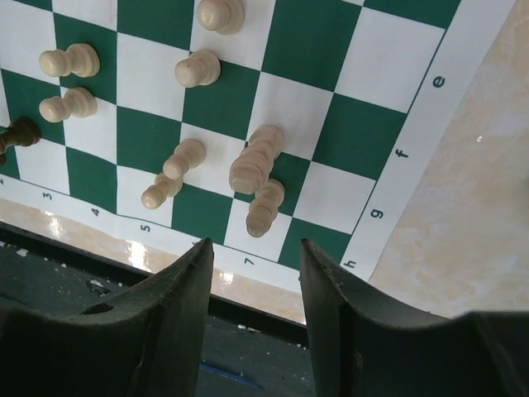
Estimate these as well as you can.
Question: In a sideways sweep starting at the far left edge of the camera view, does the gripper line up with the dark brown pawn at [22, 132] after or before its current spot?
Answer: Before.

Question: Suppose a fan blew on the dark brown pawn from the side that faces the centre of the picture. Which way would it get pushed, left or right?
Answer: Left.

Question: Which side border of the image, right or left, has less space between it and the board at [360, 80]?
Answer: Right.

